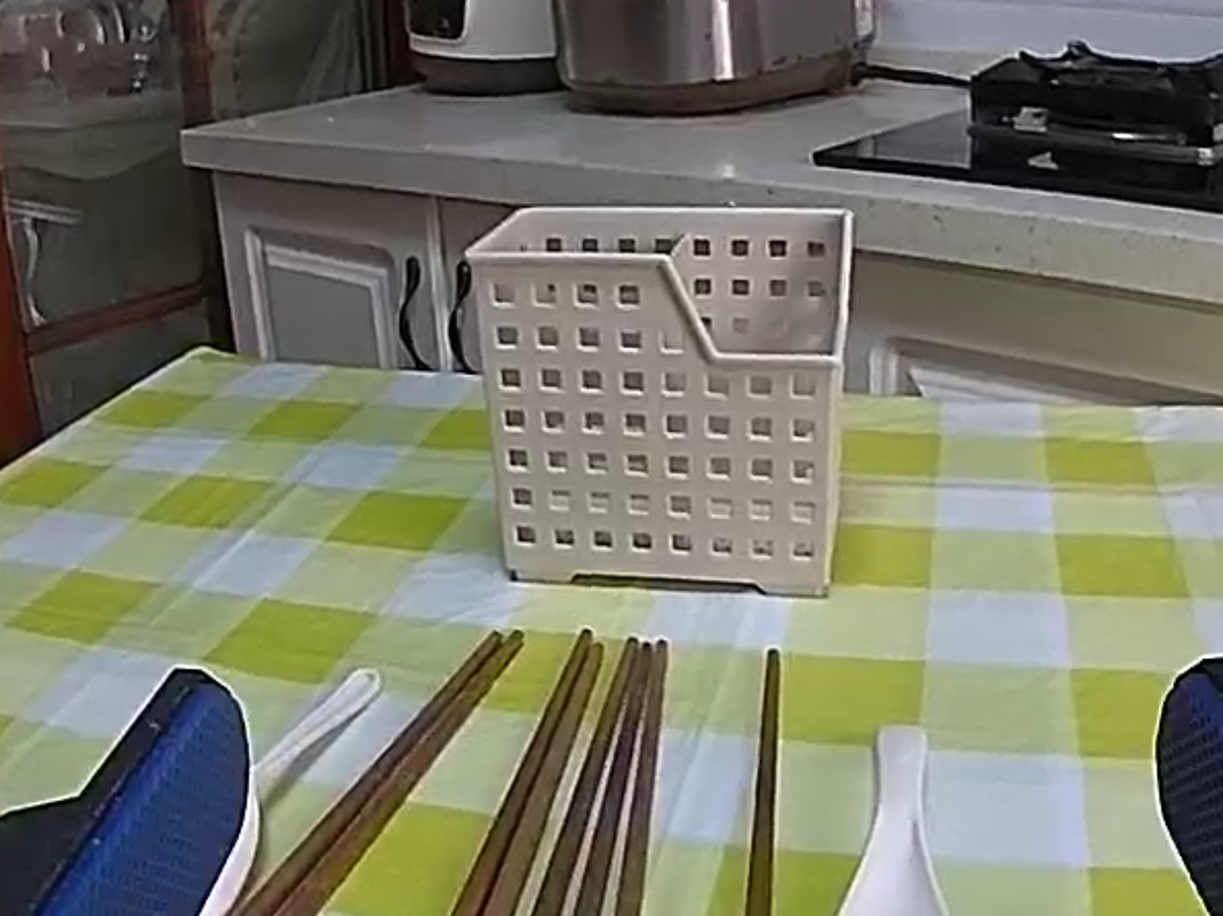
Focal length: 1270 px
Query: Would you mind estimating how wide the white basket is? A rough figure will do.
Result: 6 in
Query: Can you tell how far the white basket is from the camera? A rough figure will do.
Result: 20 in
